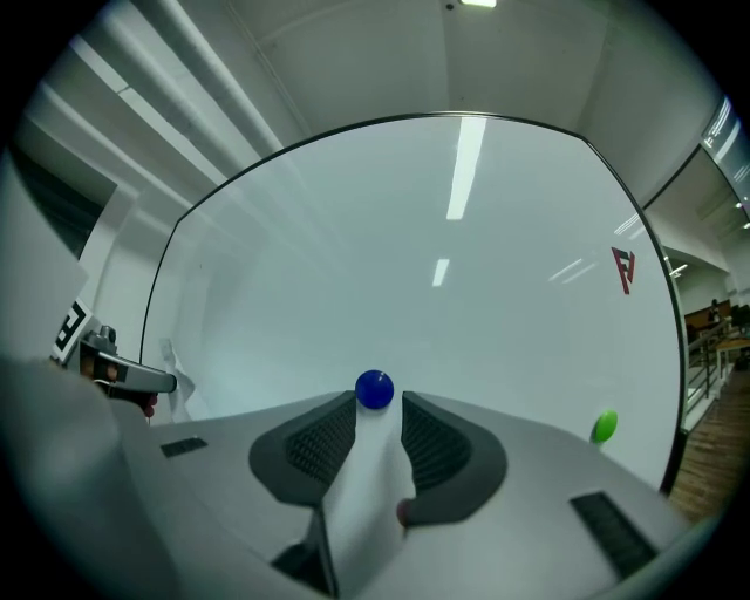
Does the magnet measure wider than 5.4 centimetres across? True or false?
false

